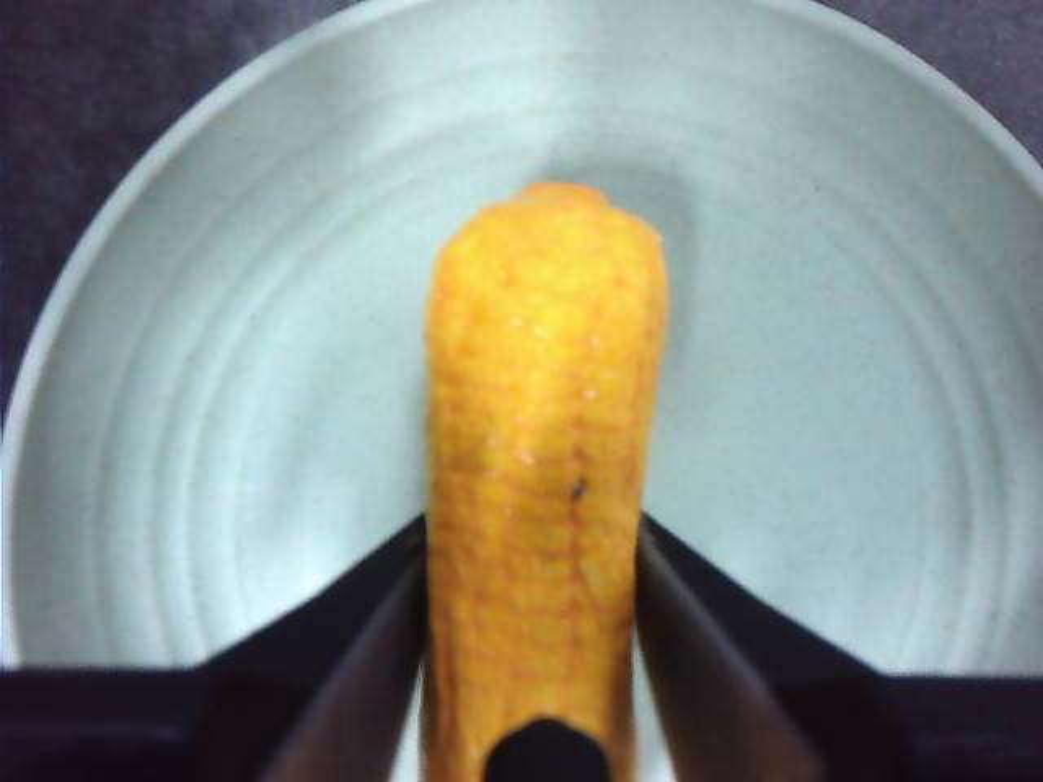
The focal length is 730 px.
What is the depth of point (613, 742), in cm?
10.1
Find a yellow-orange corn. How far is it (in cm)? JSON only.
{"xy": [548, 292], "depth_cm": 9.9}
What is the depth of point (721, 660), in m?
0.088
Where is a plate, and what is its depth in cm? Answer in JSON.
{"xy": [215, 447], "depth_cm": 14.4}
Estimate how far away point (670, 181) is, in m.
0.145
